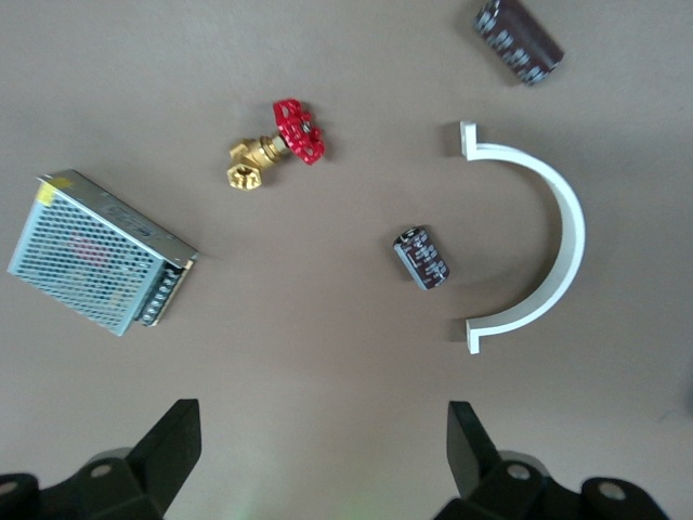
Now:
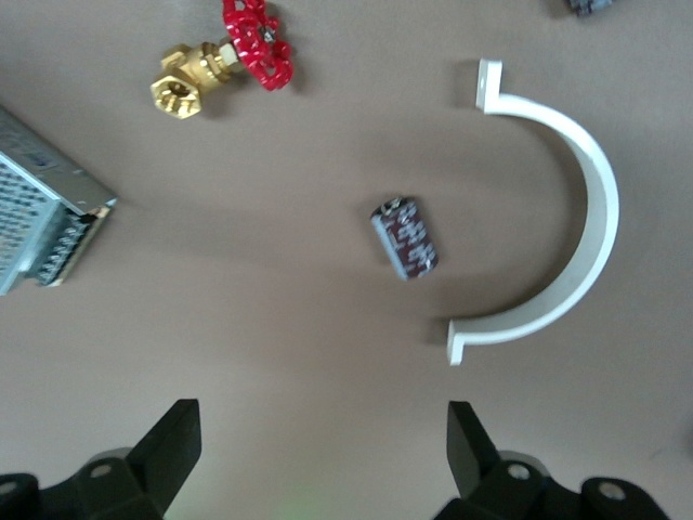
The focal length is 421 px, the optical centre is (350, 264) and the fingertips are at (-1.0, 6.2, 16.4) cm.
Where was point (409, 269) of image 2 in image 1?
[427, 281]
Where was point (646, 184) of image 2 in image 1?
[605, 197]
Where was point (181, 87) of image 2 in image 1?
[246, 169]
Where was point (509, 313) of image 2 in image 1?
[512, 308]
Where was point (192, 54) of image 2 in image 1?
[252, 145]
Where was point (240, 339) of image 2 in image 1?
[298, 354]
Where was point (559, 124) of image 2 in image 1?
[526, 161]
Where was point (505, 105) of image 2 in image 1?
[482, 152]
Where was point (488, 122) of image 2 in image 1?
[473, 165]
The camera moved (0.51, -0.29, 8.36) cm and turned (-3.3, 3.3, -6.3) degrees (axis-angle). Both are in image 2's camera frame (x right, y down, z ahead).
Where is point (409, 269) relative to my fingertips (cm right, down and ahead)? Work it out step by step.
Match in image 1: (427, 281)
Lens distortion: small
Without the rotation = (427, 281) rotated by (3.3, -3.3, 6.3) degrees = (401, 264)
Disparity in x = 401 - 409 = -8 px, too small to triangulate
Depth ≈ 26.9 cm
Right of the camera = (x - centre x) · depth / focal length = (409 - 350) · 26.9 / 421 = 3.8 cm
Down from the camera = (y - centre y) · depth / focal length = (269 - 264) · 26.9 / 421 = 0.3 cm
Offset = (right, down, depth) - fingertips = (3.8, 0.3, 26.9) - (-1.0, 6.2, 16.4) = (4.8, -5.9, 10.5) cm
Would the fingertips close on that exact spot? no
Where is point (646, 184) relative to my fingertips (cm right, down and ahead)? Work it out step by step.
Match in image 1: (605, 197)
Lens distortion: small
Without the rotation = (605, 197) rotated by (3.3, -3.3, 6.3) degrees = (582, 201)
Disparity in x = 582 - 646 = -64 px
Pixels from centre = 582 - 350 = 232 px
Depth = (focal length · move right - pixels from centre · move ahead) / disparity = (421 · 0.51 - 232 · 8.36) / (-64) = (214.71 - 1939.52) / (-64) = -1724.81 / (-64) = 27.0 cm
Right of the camera ≈ 19.3 cm
Down from the camera ≈ -5.2 cm
Offset = (right, down, depth) - fingertips = (19.3, -5.2, 27.0) - (-1.0, 6.2, 16.4) = (20.3, -11.4, 10.6) cm
Would the fingertips close on that exact spot? no
